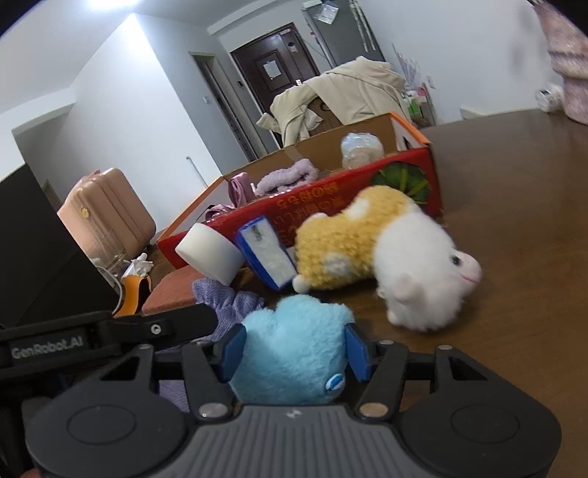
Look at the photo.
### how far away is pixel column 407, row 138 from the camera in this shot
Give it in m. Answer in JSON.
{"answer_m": 0.276}

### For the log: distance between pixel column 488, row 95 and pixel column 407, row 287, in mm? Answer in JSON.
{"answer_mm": 1092}

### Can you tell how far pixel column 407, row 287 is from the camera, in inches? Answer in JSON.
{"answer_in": 5.3}

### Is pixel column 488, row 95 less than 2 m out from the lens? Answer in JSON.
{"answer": true}

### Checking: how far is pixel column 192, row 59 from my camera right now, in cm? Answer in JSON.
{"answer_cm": 244.7}

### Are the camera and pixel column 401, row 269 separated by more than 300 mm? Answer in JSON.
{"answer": false}

